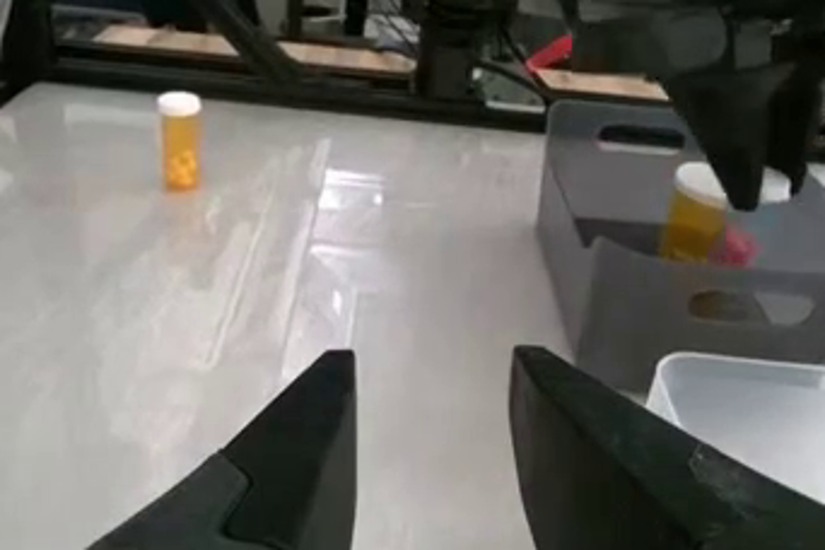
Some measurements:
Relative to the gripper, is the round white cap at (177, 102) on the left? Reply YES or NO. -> YES
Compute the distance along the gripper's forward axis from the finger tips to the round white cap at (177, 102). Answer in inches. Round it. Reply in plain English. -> The remaining forward travel before the fingers are even with the round white cap at (177, 102) is 16 in.
